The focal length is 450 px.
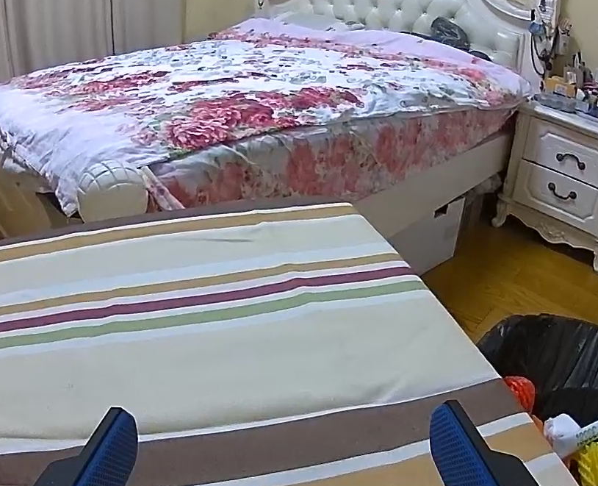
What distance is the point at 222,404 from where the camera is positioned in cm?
22.9

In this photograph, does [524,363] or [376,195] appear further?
[376,195]

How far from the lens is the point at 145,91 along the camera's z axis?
936 millimetres

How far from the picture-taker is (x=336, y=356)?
0.264m

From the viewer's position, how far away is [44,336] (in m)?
0.270

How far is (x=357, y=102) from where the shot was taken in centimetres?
94.5

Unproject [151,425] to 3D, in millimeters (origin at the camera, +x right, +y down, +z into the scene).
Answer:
(-78, 94, 214)

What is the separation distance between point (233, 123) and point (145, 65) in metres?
0.872

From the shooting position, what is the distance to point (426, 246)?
141.0 cm

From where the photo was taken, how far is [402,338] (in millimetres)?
278

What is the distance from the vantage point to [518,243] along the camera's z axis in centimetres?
170.5

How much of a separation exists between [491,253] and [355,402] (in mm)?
1565

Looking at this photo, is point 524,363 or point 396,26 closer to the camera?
point 524,363

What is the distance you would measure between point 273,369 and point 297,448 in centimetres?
5.6

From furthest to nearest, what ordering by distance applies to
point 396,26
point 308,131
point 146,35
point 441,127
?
point 146,35 → point 396,26 → point 441,127 → point 308,131

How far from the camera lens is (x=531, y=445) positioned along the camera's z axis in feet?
0.663

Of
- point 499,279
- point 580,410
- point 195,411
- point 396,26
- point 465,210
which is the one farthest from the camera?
point 396,26

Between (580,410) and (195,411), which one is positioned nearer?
(195,411)

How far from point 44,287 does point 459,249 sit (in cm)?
154.0

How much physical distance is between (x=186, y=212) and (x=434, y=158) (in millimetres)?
946

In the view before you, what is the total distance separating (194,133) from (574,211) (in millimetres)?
1514

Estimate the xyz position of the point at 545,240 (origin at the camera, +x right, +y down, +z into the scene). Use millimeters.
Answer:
(1058, -35, 1737)

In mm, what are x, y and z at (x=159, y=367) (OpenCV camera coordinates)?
(-83, 73, 251)
